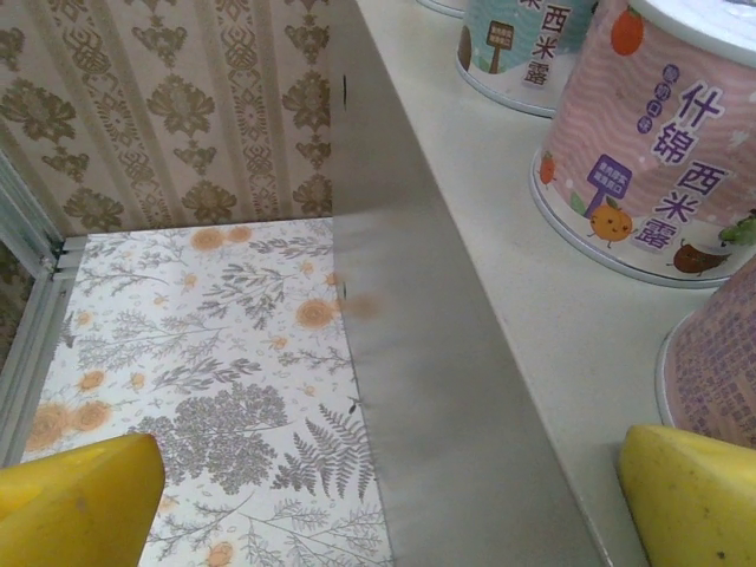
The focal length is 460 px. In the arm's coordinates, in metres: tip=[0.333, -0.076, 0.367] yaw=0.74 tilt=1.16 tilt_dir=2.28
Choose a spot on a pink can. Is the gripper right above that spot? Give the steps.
Pink can: at (662, 154)
Going straight down, the gripper lands: below the image
Error right in the image: about 0.060 m
Error up in the image: about 0.056 m
Image right, in the arm's axes = (cos(yaw), sin(yaw)) = (cos(0.74), sin(0.74)) = (0.738, 0.674)
Image up, in the arm's axes = (-sin(yaw), cos(yaw)) = (-0.674, 0.738)
Move = error right * image right + error up * image up = 0.060 * (0.738, 0.674) + 0.056 * (-0.674, 0.738) = (0.007, 0.082) m
Goal = tip + move = (0.333, -0.076) + (0.007, 0.082) = (0.340, 0.006) m
Distance to move = sqrt(0.007^2 + 0.082^2) = 0.082 m
Lined up (within 0.02 m)? 0.082 >= 0.02, so no
